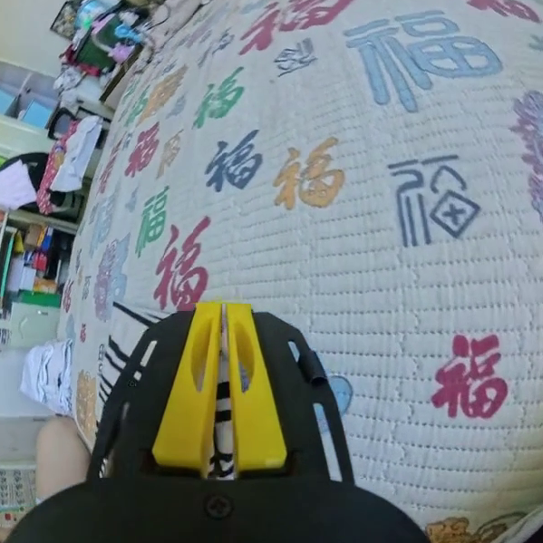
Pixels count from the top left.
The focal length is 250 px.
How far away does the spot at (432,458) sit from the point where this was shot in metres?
0.12
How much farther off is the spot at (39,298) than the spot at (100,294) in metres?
1.35
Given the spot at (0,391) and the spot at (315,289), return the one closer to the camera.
spot at (315,289)
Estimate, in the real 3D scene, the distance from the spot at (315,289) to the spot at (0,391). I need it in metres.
3.28
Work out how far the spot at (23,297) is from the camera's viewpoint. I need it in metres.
1.69
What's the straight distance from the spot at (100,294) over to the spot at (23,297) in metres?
2.32
